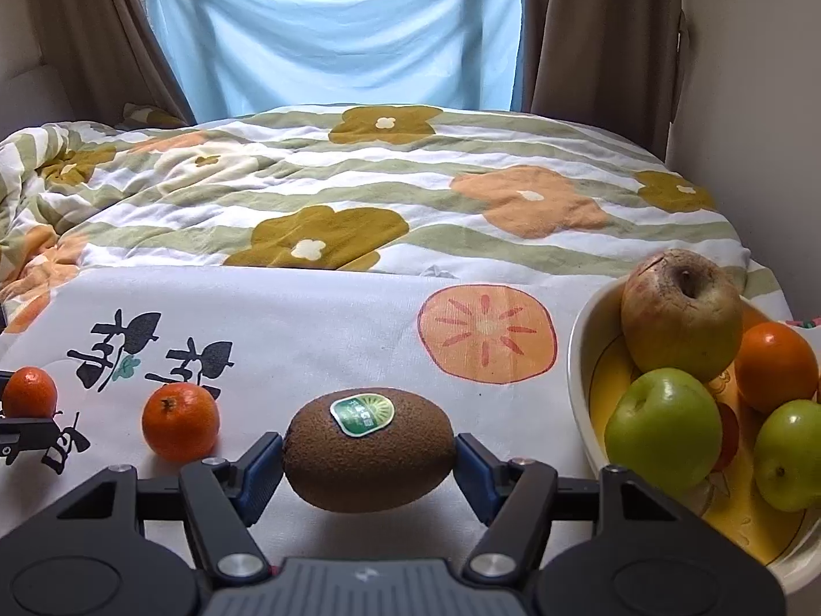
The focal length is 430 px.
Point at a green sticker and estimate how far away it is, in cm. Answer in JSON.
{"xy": [358, 415], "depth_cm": 12.7}
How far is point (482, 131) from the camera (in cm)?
92.7
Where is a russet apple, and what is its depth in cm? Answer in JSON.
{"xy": [681, 314], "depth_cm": 15.9}
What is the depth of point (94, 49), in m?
1.088
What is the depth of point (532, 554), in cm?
6.1
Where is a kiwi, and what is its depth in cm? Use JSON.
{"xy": [383, 469], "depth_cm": 12.0}
